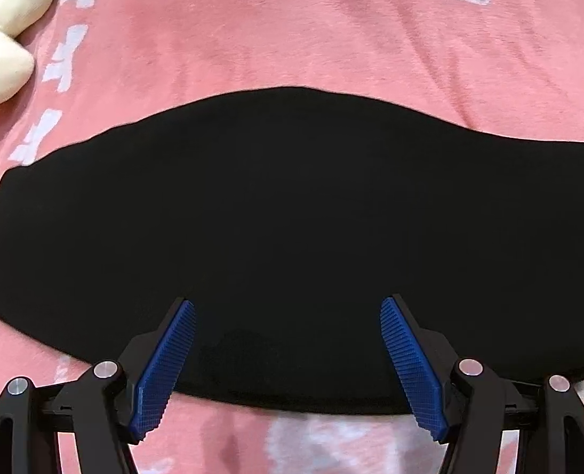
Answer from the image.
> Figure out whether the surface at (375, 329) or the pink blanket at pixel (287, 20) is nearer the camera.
the surface at (375, 329)
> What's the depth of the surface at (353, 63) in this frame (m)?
about 0.33 m
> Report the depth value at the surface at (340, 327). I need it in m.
about 0.16 m
